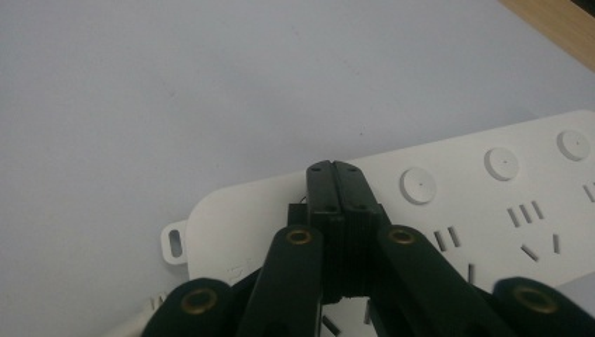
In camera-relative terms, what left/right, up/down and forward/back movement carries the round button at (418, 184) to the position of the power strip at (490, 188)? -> Right 3.3 centimeters, down 0.2 centimeters, forward 0.6 centimeters
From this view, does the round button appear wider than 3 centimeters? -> No
